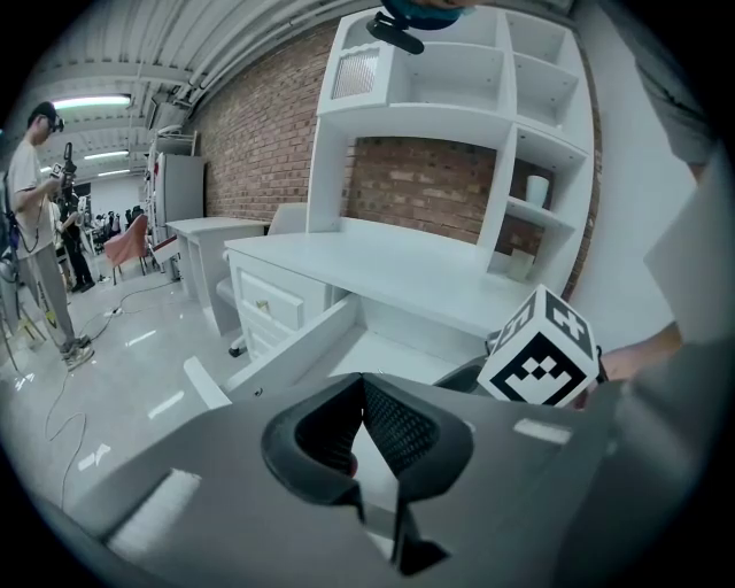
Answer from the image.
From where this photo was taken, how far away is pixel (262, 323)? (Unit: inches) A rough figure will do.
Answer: Roughly 18 in.
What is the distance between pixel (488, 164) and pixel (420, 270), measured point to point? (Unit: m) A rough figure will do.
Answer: Roughly 0.69 m.
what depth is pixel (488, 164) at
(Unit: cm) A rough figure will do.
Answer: Roughly 57 cm.
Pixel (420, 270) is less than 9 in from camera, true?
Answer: No.
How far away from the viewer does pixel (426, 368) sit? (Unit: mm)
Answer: Roughly 306 mm.
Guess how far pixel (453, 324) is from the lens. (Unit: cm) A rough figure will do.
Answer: Roughly 22 cm.
